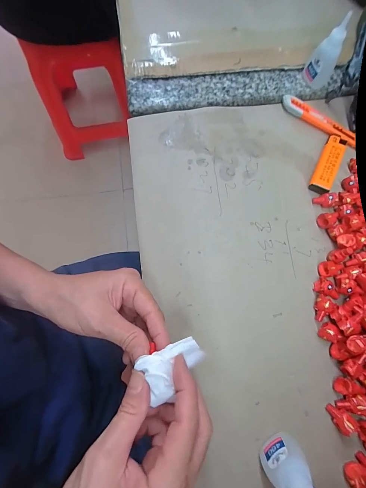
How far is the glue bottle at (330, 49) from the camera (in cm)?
31.4
